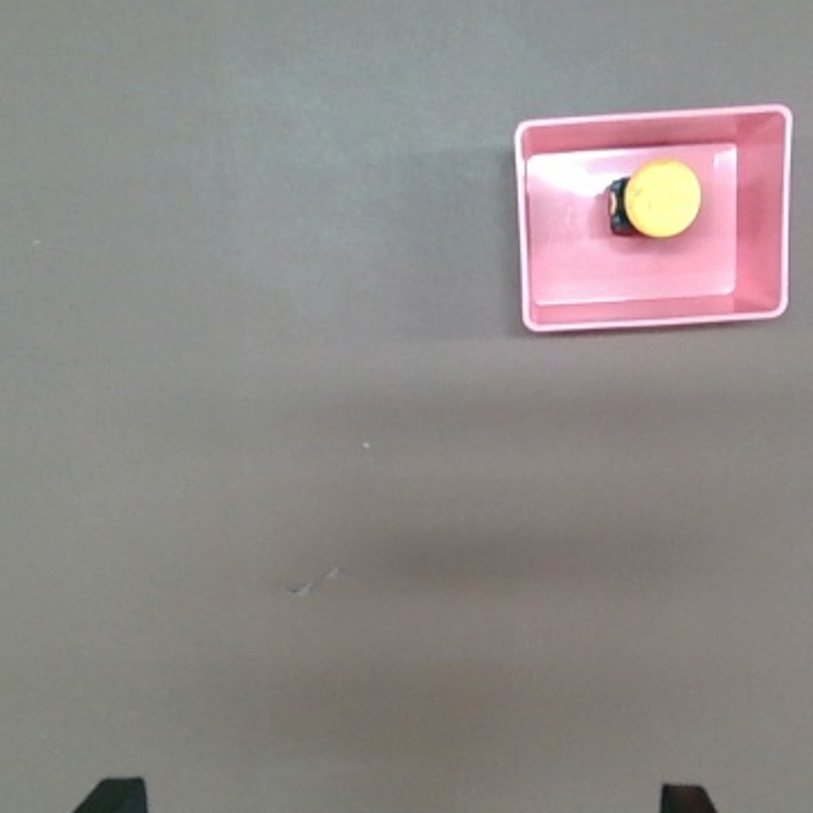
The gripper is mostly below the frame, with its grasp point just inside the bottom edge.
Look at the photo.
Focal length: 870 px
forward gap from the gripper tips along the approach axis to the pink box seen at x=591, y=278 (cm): 39.3
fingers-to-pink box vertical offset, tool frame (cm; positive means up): 14.6
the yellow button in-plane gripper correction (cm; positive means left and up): -11.2, 17.7
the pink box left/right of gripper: right
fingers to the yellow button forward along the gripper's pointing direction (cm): 30.5
